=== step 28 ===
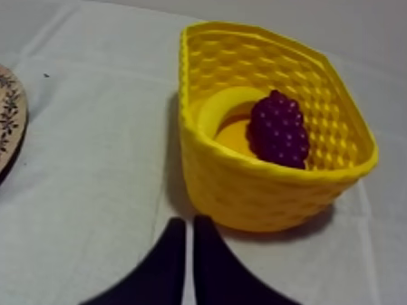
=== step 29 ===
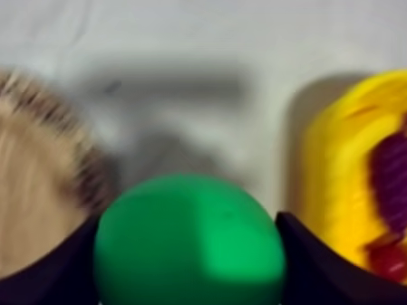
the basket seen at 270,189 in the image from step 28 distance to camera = 9.9 inches
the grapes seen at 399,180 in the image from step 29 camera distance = 11.9 inches
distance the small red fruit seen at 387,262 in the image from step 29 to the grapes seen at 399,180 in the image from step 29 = 3.4 inches
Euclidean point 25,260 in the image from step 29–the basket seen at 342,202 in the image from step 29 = 12.7 inches
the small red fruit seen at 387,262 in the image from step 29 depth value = 12.4 inches
